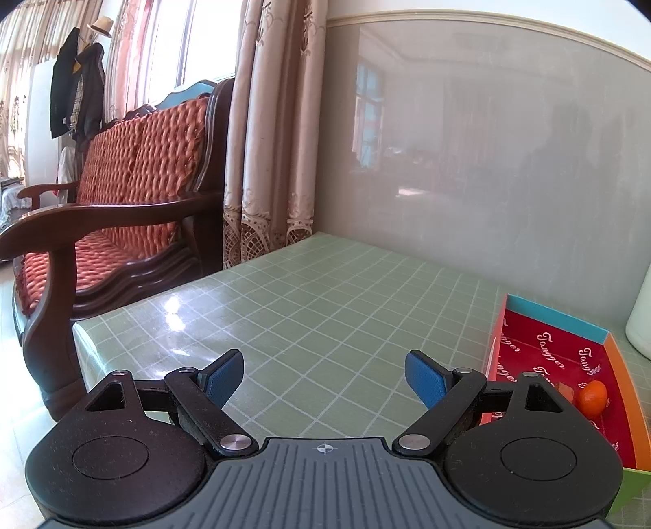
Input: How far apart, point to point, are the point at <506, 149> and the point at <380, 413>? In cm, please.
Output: 49.7 centimeters
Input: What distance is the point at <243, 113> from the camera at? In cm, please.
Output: 55.3 centimeters
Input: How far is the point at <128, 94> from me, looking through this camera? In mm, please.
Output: 1213 millimeters
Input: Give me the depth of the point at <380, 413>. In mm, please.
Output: 223 millimeters
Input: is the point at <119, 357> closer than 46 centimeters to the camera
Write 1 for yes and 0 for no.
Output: 1
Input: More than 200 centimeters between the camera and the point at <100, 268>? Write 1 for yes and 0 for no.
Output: 0
